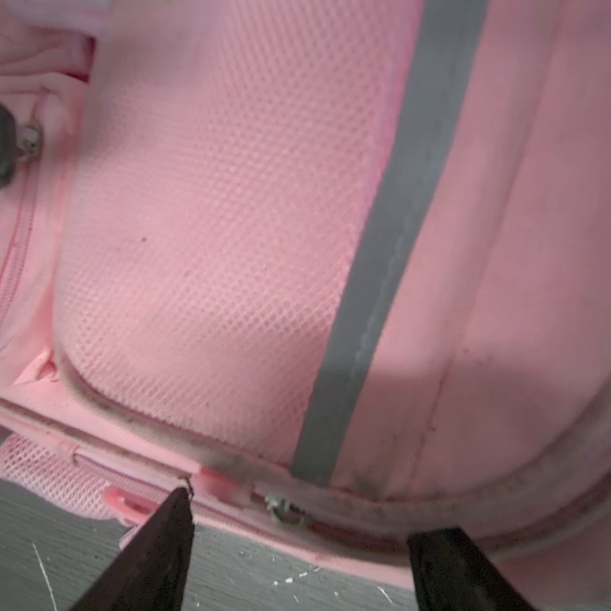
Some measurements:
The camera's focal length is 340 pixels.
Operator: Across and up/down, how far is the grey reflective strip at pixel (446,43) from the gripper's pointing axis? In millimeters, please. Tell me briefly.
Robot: Shift 25 mm to the right and 99 mm up.
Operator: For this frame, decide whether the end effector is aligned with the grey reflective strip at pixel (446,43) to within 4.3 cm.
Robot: Nope.
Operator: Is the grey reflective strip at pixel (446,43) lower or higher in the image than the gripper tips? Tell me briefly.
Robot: In the image, the grey reflective strip at pixel (446,43) appears higher than the gripper tips.
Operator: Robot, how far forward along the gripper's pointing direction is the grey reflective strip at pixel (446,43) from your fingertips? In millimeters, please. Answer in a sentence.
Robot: Along the tool axis, the grey reflective strip at pixel (446,43) sits beyond the tool tip by 9 mm.
